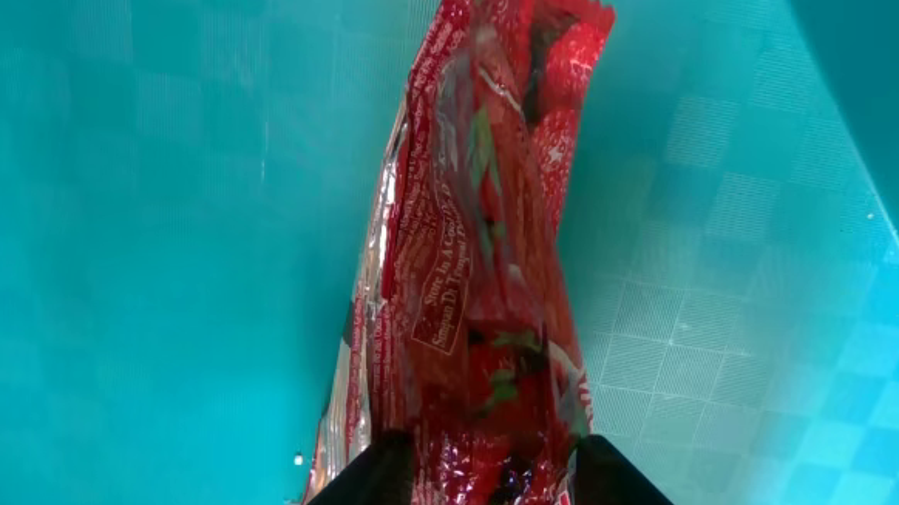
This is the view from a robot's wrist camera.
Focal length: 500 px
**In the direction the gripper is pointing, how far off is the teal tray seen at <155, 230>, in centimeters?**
2.9cm

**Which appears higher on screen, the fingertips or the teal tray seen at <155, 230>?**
The teal tray seen at <155, 230>

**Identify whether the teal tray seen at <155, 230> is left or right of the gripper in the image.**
Left

